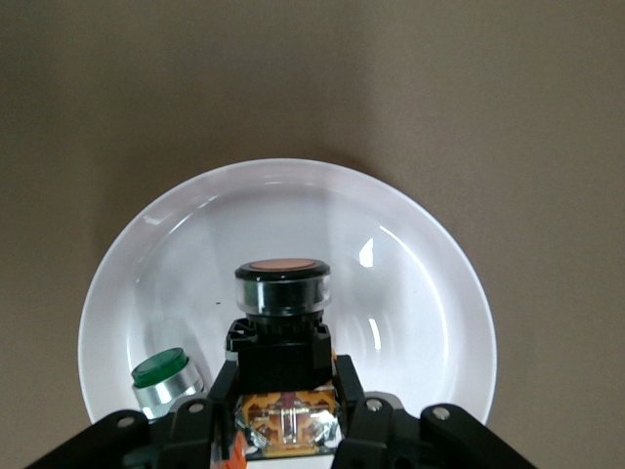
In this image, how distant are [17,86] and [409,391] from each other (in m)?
0.229

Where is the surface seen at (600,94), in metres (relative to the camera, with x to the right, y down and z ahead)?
(0.125, -0.062, 0.165)

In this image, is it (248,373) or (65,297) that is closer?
(248,373)

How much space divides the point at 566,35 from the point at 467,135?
58 millimetres

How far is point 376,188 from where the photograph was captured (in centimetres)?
15.8

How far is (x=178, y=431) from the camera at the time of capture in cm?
10.3

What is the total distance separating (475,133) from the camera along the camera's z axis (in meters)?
0.168

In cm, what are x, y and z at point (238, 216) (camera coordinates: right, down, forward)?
(-3.4, -0.9, 16.9)

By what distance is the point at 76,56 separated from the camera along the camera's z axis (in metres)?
0.166

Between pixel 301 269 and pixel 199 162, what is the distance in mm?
80

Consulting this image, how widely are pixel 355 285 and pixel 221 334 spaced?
68 millimetres

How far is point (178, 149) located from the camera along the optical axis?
0.171 meters

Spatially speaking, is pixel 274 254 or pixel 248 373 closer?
pixel 248 373

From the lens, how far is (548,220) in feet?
0.567

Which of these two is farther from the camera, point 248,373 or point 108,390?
point 108,390

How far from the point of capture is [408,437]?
0.349 ft

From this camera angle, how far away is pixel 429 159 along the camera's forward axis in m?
0.170

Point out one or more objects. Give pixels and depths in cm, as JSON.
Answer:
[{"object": "green cap", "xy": [160, 366], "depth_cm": 15.7}, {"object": "pink plate", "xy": [420, 293], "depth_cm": 17.4}, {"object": "orange switch", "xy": [282, 293], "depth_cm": 12.3}]
